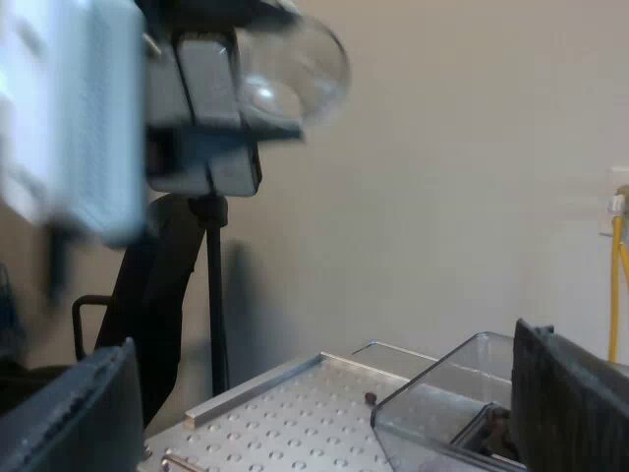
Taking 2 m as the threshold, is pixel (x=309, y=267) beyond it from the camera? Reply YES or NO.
NO

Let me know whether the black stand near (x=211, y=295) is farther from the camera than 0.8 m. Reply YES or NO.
YES

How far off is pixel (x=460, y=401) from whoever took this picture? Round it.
Pixel (x=460, y=401) sits about 0.39 m away.

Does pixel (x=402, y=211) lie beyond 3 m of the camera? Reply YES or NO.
NO

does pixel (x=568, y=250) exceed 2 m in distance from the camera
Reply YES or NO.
NO

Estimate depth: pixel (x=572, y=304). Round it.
The depth is 1.14 m.

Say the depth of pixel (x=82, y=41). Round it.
About 0.17 m.

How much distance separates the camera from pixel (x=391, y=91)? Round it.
1.30 m, roughly.

